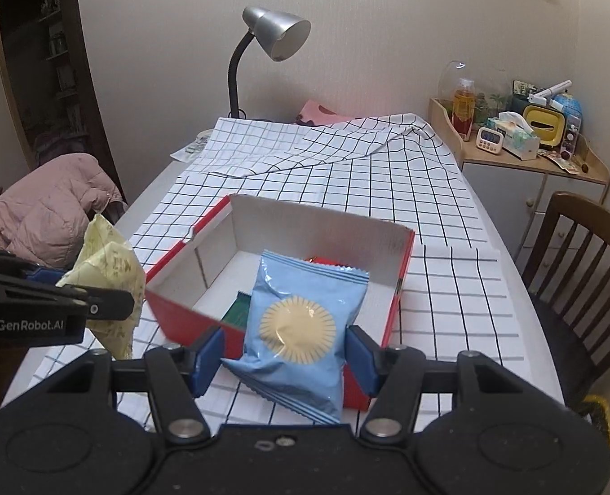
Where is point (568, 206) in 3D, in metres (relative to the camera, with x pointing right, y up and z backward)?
(0.710, 0.113, -0.690)

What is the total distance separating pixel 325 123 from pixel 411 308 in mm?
769

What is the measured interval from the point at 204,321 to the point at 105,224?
17.1 cm

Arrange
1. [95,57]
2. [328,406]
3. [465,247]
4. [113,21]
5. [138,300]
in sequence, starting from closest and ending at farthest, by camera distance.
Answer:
1. [328,406]
2. [138,300]
3. [465,247]
4. [113,21]
5. [95,57]

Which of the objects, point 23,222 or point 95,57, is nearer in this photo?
point 23,222

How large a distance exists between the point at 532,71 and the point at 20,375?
1596 mm

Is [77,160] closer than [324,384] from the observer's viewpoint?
No

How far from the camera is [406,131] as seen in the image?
2.840 ft

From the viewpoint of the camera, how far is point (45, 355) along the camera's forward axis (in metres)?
0.381

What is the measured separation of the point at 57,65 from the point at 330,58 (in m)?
3.011

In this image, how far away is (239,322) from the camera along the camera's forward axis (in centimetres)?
43.1

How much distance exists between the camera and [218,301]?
0.479 metres

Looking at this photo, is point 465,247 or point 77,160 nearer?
point 465,247

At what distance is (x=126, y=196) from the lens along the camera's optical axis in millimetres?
1367

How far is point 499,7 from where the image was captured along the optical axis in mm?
761

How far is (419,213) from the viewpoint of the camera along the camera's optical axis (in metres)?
0.643

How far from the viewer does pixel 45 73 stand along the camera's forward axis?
2267 millimetres

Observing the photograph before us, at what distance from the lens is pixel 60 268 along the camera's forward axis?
0.887m

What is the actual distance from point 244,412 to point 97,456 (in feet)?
1.119

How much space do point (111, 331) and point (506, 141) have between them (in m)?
1.029

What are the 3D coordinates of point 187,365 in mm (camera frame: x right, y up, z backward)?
(-37, -37, -96)

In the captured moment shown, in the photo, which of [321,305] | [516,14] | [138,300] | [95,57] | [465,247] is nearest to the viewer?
[321,305]

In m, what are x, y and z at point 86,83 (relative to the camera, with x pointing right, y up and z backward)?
(-1.794, 1.388, -2.095)
